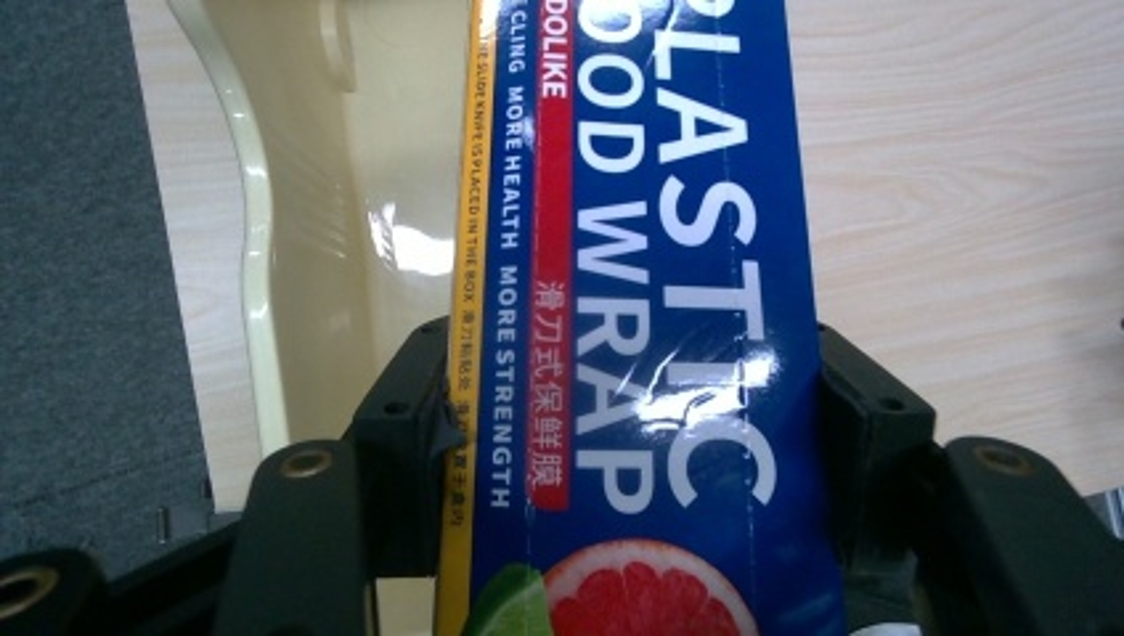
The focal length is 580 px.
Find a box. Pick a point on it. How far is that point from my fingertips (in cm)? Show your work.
Where the fingertips would meet: pixel (611, 356), depth ~ 11.4 cm
Box: pixel (634, 494), depth ~ 7.9 cm
Ahead = object depth - fingertip depth = 7.9 - 11.4 = -3.5 cm
Right of the fingertips ~ 0.0 cm
Down from the fingertips ~ 1.7 cm
Total distance = sqrt(ahead**2 + right**2 + down**2) = sqrt((-3.5)**2 + 0.0**2 + 1.7**2) = 3.9 cm
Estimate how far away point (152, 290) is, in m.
0.927
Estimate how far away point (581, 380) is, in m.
0.083
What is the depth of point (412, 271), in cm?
35.3
